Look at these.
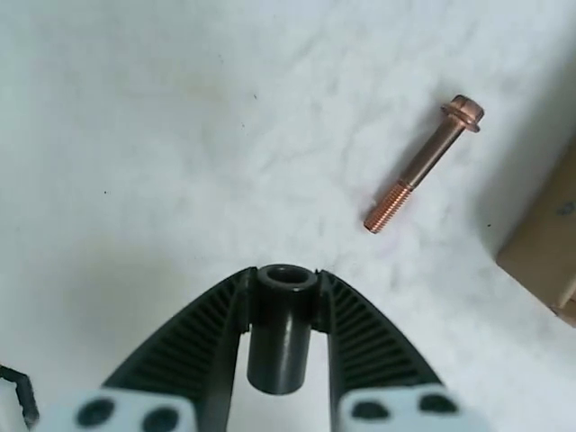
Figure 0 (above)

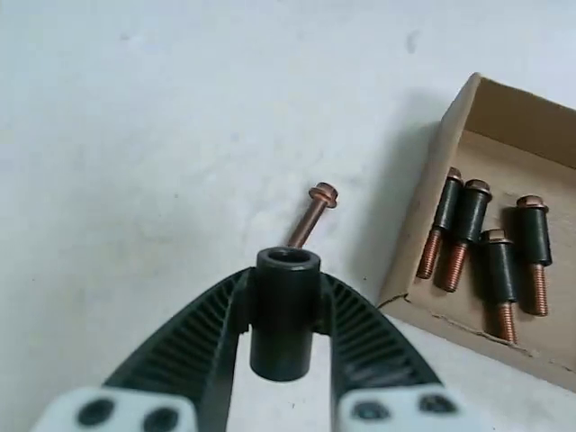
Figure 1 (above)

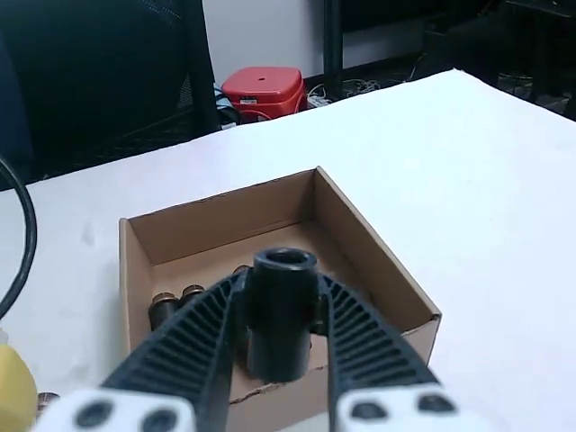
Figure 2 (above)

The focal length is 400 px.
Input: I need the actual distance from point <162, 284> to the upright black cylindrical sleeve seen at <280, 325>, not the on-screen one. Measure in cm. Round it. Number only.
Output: 20
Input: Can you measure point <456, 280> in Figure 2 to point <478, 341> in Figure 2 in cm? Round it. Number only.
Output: 5
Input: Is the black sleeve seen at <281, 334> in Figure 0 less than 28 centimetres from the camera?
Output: yes
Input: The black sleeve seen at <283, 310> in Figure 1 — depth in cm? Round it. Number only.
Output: 12
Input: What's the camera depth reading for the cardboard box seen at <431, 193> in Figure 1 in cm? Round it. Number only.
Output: 23
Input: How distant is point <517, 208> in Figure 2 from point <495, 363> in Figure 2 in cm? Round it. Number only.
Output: 15
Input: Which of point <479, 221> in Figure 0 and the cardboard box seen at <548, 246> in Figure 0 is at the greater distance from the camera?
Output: point <479, 221> in Figure 0
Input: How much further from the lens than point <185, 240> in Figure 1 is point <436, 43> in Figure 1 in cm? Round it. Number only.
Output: 7
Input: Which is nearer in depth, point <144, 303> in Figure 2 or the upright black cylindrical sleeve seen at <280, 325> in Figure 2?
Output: upright black cylindrical sleeve seen at <280, 325> in Figure 2
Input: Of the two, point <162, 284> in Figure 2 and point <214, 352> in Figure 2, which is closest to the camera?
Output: point <214, 352> in Figure 2
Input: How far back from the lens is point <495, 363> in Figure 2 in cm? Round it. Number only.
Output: 23
